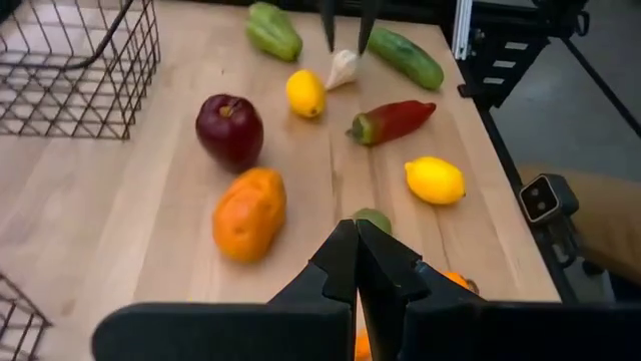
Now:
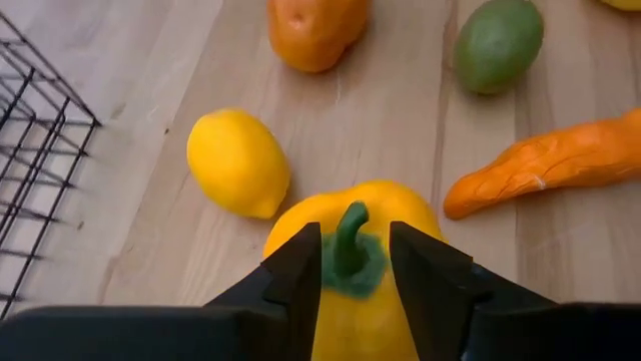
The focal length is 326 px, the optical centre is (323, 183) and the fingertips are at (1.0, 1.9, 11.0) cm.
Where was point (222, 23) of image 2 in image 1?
[165, 216]
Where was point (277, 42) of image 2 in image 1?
[221, 240]
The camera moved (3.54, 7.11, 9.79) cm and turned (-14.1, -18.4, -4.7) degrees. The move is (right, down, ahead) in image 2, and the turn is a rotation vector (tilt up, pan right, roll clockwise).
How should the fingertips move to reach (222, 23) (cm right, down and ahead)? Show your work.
Match in image 1: (165, 216)
Lens distortion: small
Corrected for the turn = (165, 216) rotated by (14.1, 18.4, 4.7) degrees = (281, 127)
Shift in y = 127 - 23 = 104 px
Pixels from centre = 127 - 183 = -56 px
Depth = (focal length * move down - pixels from centre * move ahead) / shift = (326 * 7.11 - (-56) * 9.79) / 104 = (2317.86 - (-548.24)) / 104 = 2866.1 / 104 = 27.6 cm
Right of the camera ≈ -8.6 cm
Down from the camera ≈ -13.7 cm
Offset = (right, down, depth) - fingertips = (-8.6, -13.7, 27.6) - (1.0, 1.9, 11.0) = (-9.6, -15.6, 16.6) cm
Between the fingers? no
